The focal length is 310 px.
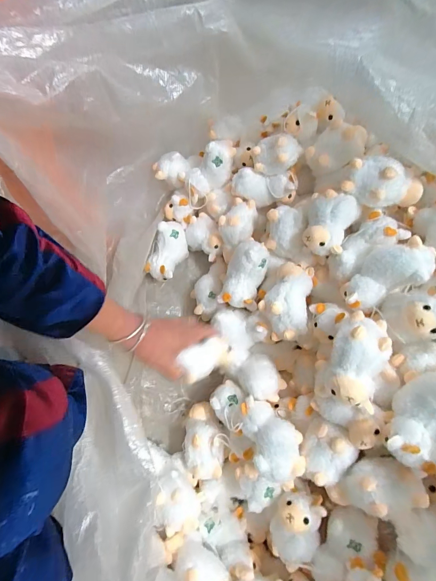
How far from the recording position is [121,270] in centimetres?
58.1

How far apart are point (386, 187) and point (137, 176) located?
1.554 feet

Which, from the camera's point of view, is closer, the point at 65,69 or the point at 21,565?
the point at 21,565

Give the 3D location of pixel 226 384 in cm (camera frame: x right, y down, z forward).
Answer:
(1.4, 16.6, 54.9)

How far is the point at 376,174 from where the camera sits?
0.453 meters

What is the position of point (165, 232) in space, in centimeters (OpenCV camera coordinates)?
(-10.7, -11.7, 63.7)

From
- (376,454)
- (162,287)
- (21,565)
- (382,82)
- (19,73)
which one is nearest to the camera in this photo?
(21,565)

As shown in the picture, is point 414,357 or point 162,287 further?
point 162,287

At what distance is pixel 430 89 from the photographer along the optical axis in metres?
0.410

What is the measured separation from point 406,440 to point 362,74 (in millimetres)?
442

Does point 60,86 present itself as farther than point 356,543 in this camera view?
No

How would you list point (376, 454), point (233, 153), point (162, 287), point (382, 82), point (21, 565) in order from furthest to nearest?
1. point (162, 287)
2. point (233, 153)
3. point (376, 454)
4. point (382, 82)
5. point (21, 565)

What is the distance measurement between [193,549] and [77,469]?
0.255 metres

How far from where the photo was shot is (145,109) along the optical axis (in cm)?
42.4

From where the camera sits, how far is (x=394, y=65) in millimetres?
396

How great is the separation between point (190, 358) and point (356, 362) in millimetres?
250

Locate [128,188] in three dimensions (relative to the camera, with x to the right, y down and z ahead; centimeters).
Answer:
(-19.1, -21.9, 67.1)

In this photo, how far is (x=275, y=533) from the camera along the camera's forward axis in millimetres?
451

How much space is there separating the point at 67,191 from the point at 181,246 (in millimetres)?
231

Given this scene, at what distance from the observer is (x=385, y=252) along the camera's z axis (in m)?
0.438

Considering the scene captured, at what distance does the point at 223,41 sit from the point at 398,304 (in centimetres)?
41.4

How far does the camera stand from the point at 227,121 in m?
0.582

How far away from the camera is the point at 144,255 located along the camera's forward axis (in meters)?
0.596
